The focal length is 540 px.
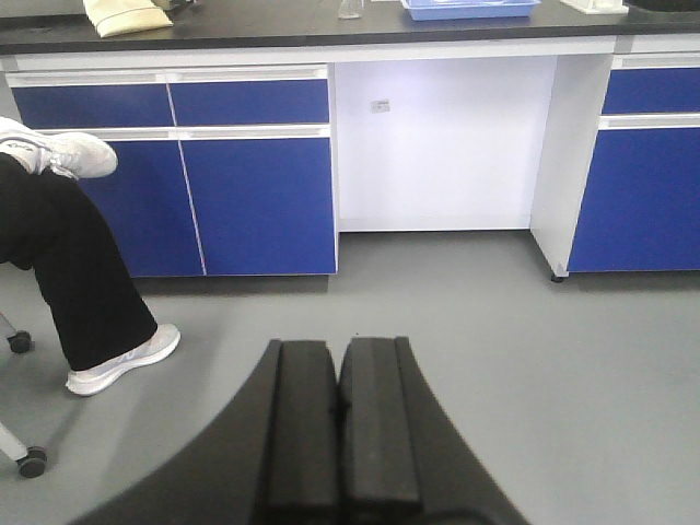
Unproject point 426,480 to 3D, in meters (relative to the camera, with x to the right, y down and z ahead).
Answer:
(0.013, 0.032, 0.073)

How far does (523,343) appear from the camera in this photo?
1.397 m

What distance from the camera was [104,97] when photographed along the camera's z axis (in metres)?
1.337

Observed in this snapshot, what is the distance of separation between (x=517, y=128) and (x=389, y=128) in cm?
39.9

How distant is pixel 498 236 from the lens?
1.870m

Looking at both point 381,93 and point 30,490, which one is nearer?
point 30,490

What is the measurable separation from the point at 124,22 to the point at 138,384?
86.4 cm

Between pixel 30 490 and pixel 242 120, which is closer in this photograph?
pixel 30 490

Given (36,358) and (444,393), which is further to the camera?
(36,358)

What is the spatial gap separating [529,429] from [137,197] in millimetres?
1133

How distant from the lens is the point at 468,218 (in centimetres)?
185.5

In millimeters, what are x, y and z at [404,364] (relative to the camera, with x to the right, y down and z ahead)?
(14, 23, 101)

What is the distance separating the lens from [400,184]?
179.9cm

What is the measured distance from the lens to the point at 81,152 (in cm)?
119.7

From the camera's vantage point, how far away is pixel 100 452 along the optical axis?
1.160 m

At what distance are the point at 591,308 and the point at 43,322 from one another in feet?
5.101

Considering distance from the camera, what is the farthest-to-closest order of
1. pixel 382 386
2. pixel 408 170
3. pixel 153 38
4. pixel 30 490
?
pixel 408 170
pixel 153 38
pixel 30 490
pixel 382 386

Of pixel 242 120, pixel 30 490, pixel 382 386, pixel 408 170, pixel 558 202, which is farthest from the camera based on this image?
pixel 408 170

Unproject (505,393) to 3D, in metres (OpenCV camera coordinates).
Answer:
(0.403, 0.351, 1.254)

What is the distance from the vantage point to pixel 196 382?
1326 mm

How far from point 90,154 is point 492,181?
121.1 cm

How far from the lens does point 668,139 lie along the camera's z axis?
4.306ft

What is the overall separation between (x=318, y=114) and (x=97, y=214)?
1.841 feet
